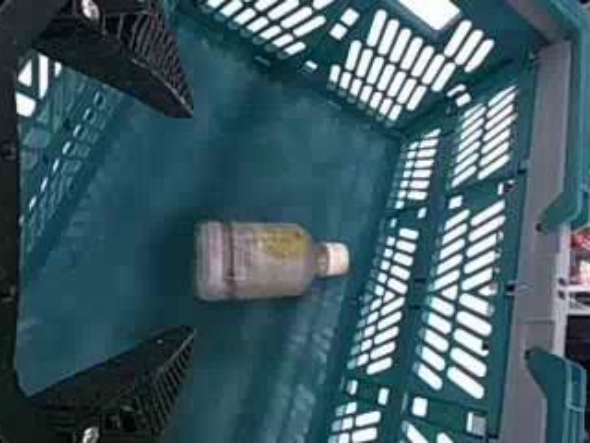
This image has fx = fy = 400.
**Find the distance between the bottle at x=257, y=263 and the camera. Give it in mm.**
340 mm

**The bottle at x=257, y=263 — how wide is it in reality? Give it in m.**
0.067 m

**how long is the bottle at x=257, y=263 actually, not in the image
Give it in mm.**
145 mm

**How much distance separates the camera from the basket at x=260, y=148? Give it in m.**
0.414 m

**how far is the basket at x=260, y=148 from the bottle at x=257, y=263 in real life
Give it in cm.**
13.3 cm

